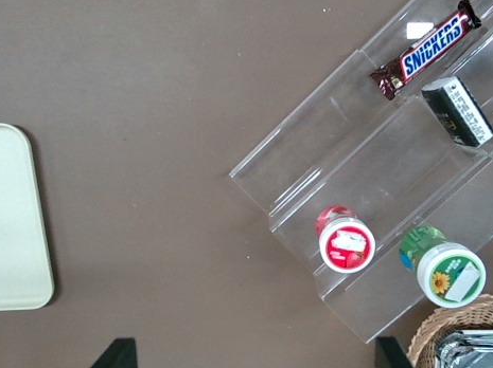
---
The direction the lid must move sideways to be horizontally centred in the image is left.
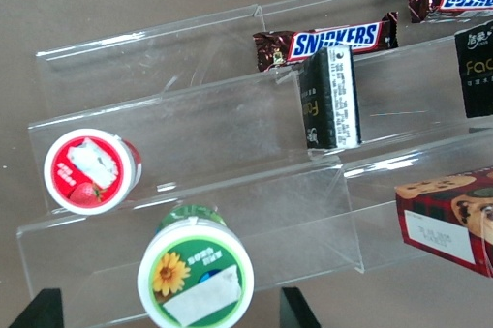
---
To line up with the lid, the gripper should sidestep left.
